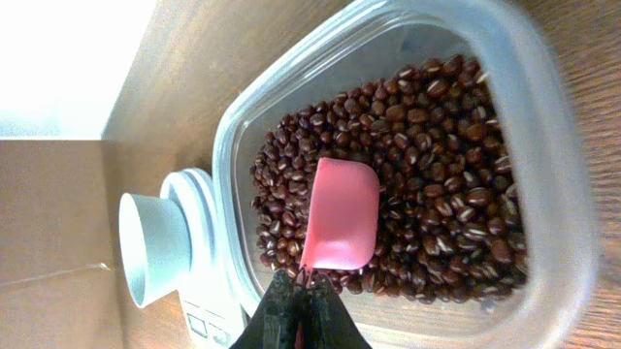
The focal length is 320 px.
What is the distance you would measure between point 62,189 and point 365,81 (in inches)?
45.22

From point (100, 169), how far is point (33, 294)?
0.397 meters

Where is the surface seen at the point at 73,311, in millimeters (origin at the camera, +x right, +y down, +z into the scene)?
(-692, 407, 920)

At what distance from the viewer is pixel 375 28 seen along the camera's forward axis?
0.326 feet

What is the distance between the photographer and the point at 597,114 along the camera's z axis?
0.364 ft

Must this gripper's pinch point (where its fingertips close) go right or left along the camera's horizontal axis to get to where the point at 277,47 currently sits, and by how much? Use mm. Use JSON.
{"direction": "left", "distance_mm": 24}

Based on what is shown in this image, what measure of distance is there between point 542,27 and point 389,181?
0.084 metres

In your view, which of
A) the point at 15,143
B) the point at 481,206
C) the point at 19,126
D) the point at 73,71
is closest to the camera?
the point at 481,206

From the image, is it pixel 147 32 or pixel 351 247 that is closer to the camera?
pixel 351 247

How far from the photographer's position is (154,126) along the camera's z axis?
54.3cm

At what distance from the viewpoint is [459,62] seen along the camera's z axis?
0.345 ft

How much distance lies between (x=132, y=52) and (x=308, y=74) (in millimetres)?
636

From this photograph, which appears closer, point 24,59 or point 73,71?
point 24,59

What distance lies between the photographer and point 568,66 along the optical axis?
0.116m

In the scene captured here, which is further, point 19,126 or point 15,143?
point 15,143

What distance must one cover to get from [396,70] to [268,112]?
2.62 inches

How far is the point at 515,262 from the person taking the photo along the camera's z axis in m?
0.097

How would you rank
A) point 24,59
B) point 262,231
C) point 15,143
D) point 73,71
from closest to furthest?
point 262,231 → point 24,59 → point 73,71 → point 15,143

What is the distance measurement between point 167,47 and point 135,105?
0.751 ft

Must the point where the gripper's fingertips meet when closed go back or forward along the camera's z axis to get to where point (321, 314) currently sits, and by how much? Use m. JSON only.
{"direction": "back", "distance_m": 0.028}

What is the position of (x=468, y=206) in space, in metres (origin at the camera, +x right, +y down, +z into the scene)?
(0.054, 0.011, 0.105)

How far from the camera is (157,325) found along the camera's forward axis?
62.1 cm

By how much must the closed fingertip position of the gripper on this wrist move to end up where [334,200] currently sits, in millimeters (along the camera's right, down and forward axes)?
(10, -25, 21)

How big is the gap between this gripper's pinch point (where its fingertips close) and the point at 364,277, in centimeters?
4.9

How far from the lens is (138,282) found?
1.177 feet

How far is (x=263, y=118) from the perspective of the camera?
0.164 metres

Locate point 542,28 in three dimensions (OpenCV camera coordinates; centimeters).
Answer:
(9.2, -5.7, 12.1)
